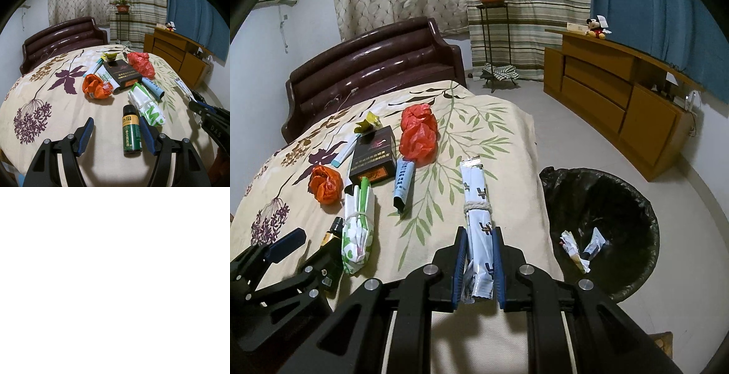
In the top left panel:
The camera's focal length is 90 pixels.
Is the small green-and-yellow bottle at 131,129 more in the foreground than the red bag at 141,65? (yes/no)
Answer: Yes.
If you stretched a string from the dark box at 122,73 straight to the small green-and-yellow bottle at 131,129, how long would it be?
Answer: 117mm.
Nearer to camera: the green-white folded bag at 146,103, or the green wrapper at 110,56?
Answer: The green-white folded bag.
Find the real distance, not the image one, between the green wrapper at 110,56 and the green-white folded bag at 146,103.
Answer: 141mm.
